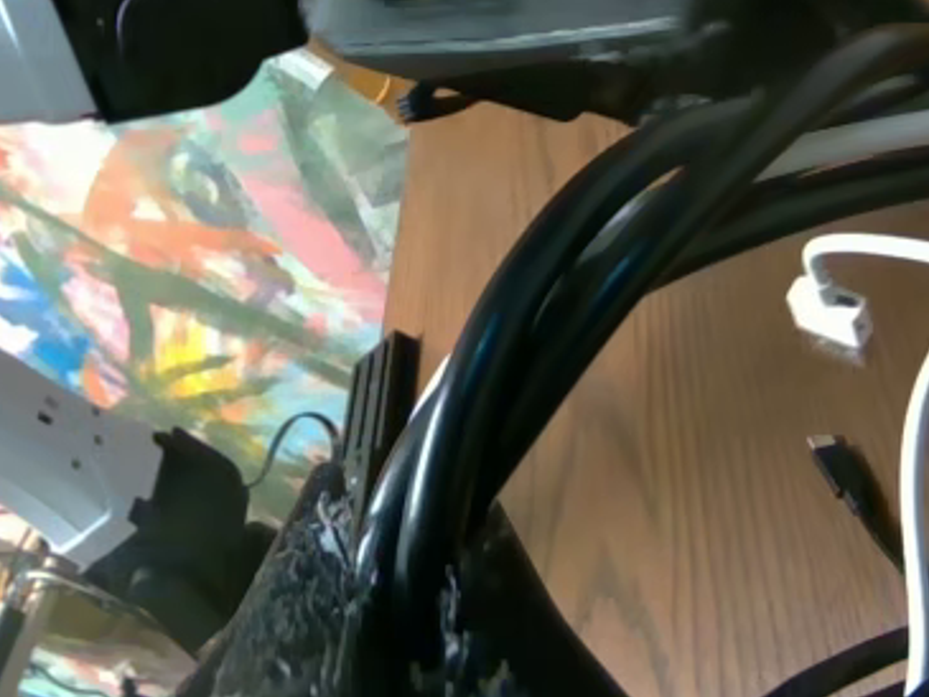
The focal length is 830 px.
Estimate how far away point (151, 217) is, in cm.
112.2
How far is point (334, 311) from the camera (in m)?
1.20
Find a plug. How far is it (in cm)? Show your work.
Pixel: (828, 309)
Edges: (787, 301), (870, 334)
Apparent size = √((870 - 787)² + (334 - 301)²) = 89 px
True size ≈ 3.6 cm
Distance from the camera = focal length · true size / apparent size = 830 · 3.6 / 89 = 33.6 cm
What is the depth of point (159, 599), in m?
0.43
